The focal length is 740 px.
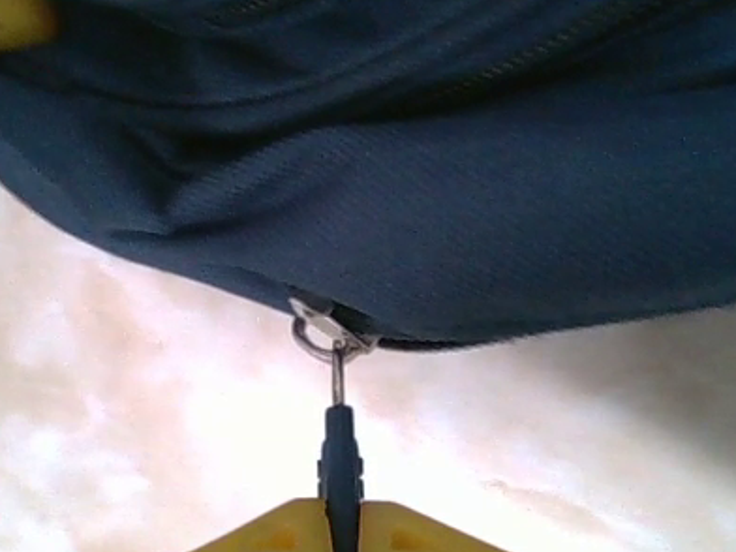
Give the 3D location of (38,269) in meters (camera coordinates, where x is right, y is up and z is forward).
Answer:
(-0.088, 0.002, 0.192)

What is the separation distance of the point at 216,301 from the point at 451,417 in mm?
59

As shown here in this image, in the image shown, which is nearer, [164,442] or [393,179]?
[393,179]

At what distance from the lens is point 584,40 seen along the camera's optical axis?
0.089 meters

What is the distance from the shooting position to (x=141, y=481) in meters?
0.179

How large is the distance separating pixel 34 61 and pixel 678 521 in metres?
0.131

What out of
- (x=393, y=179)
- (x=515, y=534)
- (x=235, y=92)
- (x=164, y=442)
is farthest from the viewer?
(x=164, y=442)

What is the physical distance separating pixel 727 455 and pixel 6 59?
13.3cm

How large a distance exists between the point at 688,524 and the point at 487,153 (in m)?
0.080

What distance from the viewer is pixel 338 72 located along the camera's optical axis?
0.099 m

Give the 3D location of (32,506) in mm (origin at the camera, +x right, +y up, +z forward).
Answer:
(-92, -63, 198)

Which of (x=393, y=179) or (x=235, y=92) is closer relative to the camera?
(x=393, y=179)

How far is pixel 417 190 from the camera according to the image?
0.275ft

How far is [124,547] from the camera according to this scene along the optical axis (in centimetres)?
18.3

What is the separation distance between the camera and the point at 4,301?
19.8cm

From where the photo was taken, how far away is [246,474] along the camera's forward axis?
16.5 cm

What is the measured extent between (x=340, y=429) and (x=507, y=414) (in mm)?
54

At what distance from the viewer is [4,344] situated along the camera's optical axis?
199 millimetres

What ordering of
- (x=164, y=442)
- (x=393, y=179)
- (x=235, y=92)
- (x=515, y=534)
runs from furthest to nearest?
(x=164, y=442) > (x=515, y=534) > (x=235, y=92) > (x=393, y=179)

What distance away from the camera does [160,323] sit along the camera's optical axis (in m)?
0.174

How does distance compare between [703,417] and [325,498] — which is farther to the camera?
[703,417]

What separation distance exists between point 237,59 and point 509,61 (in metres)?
0.039

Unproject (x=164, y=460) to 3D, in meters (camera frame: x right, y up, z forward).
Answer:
(-0.049, -0.044, 0.175)
